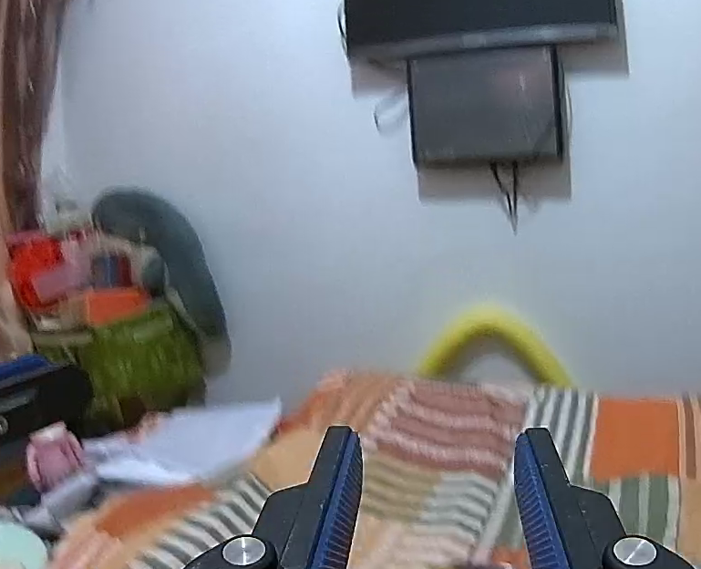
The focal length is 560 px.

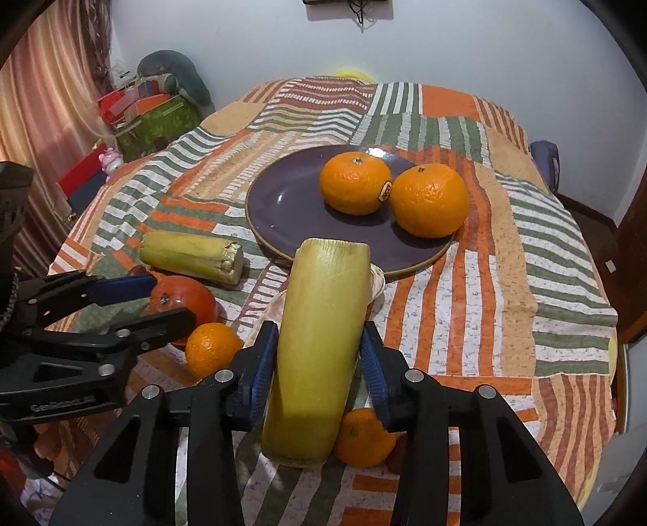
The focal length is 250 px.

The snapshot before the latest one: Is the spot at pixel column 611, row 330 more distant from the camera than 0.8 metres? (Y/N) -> Y
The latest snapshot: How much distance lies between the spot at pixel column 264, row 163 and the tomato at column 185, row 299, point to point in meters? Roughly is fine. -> 0.2
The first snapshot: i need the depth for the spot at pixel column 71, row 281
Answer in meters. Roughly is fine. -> 1.7
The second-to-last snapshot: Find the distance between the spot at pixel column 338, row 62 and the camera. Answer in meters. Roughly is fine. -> 1.6
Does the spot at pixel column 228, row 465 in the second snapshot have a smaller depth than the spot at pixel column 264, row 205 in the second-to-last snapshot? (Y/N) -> Y
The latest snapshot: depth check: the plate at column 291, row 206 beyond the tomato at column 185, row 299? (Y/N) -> Y
